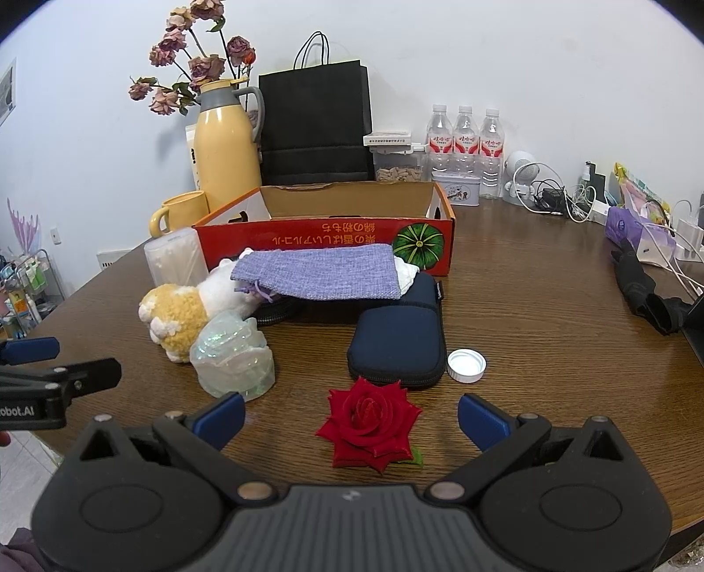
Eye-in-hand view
Compared to the spot at pixel (515,302), how much farther from the lens is the spot at pixel (422,67)?
A. 13.0 centimetres B. 27.6 centimetres
B.
Compared to the spot at pixel (611,292), how much farther from the lens is the spot at pixel (553,71)?
A. 8.6 centimetres B. 38.2 centimetres C. 18.1 centimetres D. 80.6 centimetres
C.
Camera distance of the spot at pixel (504,72)?
A. 28.3 centimetres B. 108.8 centimetres C. 55.5 centimetres
C.
What is the Euclidean distance between the spot at pixel (369,42) and the spot at pixel (422,67)?
A. 67.8 centimetres B. 6.6 centimetres C. 14.4 centimetres D. 31.2 centimetres
C.
